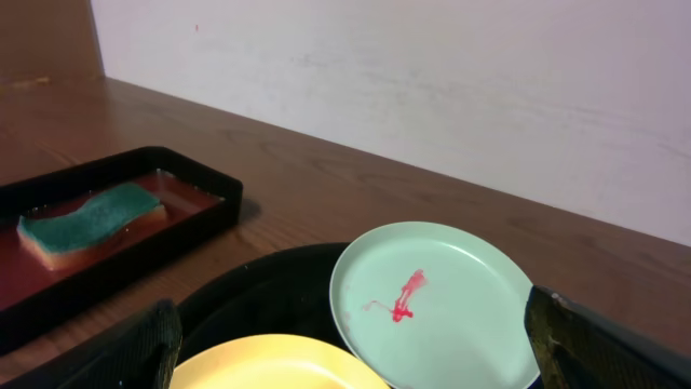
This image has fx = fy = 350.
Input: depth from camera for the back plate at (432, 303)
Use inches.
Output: 12.6 inches
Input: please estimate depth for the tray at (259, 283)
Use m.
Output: 0.331 metres
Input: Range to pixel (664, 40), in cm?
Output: 43.3 centimetres
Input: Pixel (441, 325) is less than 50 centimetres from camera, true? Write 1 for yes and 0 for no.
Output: 1
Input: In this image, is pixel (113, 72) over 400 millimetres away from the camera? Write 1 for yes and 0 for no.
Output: 1
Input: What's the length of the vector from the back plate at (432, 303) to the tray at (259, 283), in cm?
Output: 16.2 centimetres
